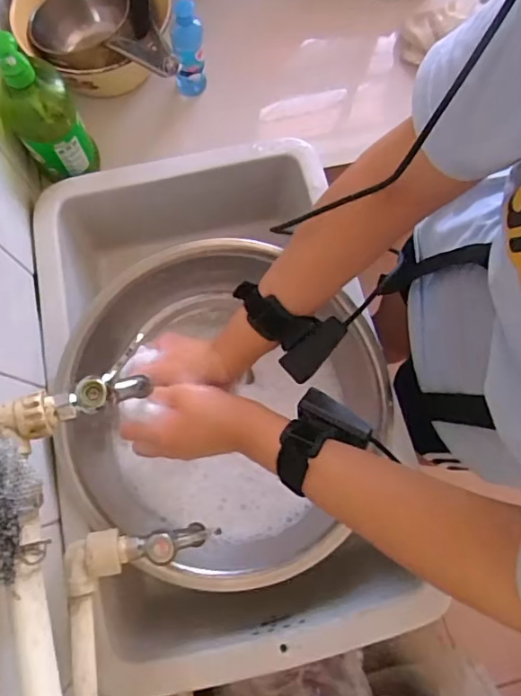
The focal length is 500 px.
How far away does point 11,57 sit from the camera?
19.19 inches

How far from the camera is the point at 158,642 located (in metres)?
0.594

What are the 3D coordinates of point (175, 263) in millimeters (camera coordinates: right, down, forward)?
(-104, -106, 592)

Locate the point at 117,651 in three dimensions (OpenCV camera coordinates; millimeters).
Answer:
(-154, 309, 576)

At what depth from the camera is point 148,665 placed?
57.8cm

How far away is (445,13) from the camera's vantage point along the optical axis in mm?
720

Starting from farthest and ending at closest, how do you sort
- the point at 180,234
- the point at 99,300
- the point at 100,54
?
the point at 180,234, the point at 100,54, the point at 99,300

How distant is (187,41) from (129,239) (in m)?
0.313

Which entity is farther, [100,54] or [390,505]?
[100,54]

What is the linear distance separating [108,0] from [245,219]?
0.418 meters

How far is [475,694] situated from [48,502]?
98.0 cm

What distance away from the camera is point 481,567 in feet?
1.301

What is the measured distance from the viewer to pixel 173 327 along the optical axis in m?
0.695

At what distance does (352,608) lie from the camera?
62.0 centimetres

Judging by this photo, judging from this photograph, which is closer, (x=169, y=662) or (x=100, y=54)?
(x=169, y=662)

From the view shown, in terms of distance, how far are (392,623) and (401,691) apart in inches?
21.88

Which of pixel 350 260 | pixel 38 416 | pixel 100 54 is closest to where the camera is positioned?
pixel 38 416

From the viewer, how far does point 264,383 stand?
0.683 meters

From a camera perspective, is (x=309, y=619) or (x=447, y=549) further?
(x=309, y=619)

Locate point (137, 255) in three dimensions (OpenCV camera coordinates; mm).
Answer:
(-210, -160, 821)

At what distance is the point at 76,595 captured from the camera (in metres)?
0.479

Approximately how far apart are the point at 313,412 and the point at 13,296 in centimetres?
36.2

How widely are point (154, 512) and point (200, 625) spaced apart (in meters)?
0.129
